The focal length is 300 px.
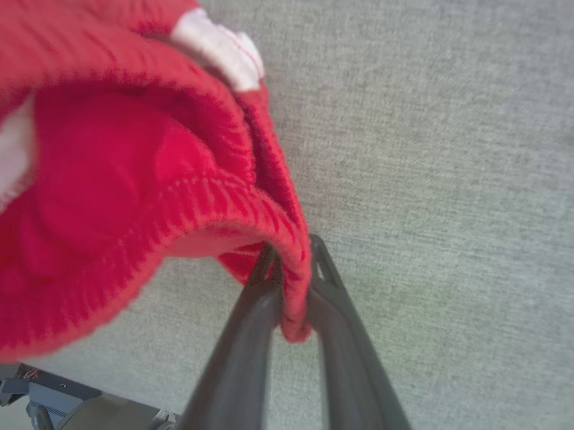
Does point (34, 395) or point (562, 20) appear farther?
point (34, 395)

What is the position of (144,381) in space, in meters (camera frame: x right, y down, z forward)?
(-0.068, 0.080, 0.140)

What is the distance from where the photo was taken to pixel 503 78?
8.5 centimetres

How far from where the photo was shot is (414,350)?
10.8cm

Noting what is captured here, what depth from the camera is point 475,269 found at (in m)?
0.10

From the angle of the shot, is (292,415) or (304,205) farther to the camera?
(292,415)

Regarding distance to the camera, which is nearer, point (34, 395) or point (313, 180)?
point (313, 180)

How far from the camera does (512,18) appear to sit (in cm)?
8.2

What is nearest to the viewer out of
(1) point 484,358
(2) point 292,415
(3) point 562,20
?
(3) point 562,20

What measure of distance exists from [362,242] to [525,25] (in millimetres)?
79

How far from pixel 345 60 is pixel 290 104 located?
0.02m

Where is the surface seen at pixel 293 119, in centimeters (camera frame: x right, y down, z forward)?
(0.2, -3.1, 9.7)

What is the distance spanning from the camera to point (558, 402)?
10.3 cm

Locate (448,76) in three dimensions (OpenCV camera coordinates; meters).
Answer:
(0.048, -0.041, 0.087)

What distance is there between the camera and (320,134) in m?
0.10

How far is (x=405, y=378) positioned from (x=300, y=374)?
0.04 meters

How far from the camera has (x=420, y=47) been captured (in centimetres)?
8.7

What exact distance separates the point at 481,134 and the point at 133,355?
0.16m

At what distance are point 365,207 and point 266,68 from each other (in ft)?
0.18

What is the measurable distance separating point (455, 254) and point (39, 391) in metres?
0.58

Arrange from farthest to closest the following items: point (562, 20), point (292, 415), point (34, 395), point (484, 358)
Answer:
point (34, 395), point (292, 415), point (484, 358), point (562, 20)

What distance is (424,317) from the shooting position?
4.10 inches

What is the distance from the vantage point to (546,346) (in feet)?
0.32
